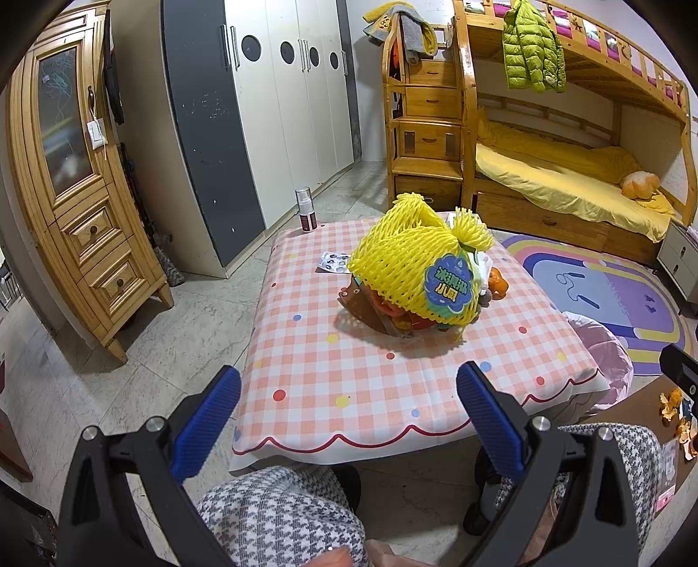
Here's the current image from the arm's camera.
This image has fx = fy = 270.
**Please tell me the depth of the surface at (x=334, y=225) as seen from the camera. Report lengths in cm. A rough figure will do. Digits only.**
58

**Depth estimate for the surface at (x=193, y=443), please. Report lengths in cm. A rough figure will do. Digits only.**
7

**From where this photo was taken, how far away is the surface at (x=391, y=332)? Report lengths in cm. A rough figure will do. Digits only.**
33

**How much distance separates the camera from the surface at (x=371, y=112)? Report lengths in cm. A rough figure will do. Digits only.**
234

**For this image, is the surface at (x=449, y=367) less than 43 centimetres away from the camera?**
yes

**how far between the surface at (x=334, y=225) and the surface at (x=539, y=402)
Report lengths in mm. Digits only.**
513

